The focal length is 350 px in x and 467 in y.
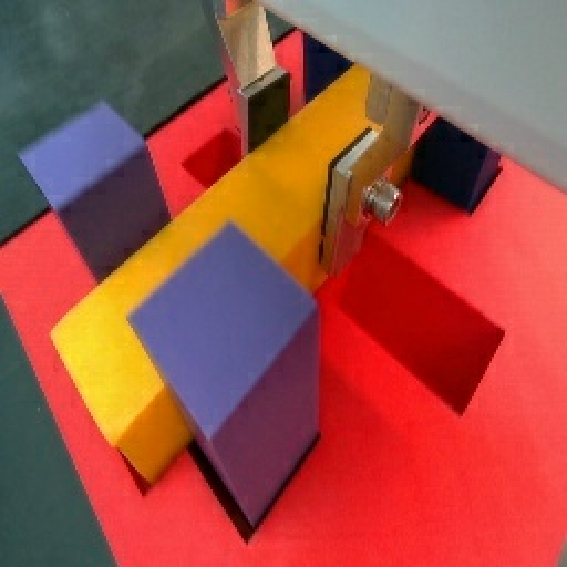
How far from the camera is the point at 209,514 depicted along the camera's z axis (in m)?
0.105

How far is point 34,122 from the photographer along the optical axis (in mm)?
266

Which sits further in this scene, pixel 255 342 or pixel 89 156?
pixel 89 156

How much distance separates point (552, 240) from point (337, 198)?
0.102m

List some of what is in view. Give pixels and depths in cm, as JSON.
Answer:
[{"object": "board", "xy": [441, 490], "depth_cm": 10.3}]

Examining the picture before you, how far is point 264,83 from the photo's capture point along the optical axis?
0.128m

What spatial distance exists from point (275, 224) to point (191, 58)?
264mm

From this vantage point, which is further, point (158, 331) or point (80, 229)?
point (80, 229)

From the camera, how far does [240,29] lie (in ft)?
0.386

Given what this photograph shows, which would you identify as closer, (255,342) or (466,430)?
(255,342)

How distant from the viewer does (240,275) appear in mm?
77

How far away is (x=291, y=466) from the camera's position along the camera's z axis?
10.3 centimetres

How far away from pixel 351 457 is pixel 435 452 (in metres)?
0.026

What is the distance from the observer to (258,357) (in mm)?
67

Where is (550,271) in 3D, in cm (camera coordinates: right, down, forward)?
(10.8, -0.4, 13.6)

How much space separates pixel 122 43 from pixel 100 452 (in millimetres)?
277

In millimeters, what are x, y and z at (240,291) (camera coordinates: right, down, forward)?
(-8, 1, 75)

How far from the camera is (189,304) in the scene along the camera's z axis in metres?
0.075
